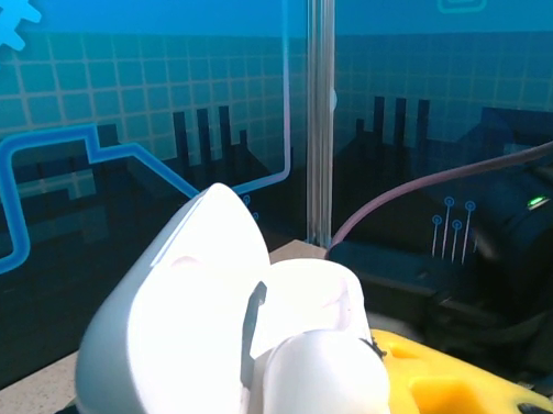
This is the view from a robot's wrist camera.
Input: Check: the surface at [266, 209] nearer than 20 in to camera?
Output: Nope
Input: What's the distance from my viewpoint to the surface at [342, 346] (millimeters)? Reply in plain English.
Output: The distance between the lens and the surface at [342, 346] is 57 mm.
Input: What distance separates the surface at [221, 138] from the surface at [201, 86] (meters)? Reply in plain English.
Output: The surface at [201, 86] lies at a distance from the surface at [221, 138] of about 0.091 m.
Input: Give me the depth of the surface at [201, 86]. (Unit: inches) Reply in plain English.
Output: Looking through the camera, the surface at [201, 86] is about 25.8 in away.
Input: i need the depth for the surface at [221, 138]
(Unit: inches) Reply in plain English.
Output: From the lens, the surface at [221, 138] is about 27.8 in away.
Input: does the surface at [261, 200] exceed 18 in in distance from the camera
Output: Yep
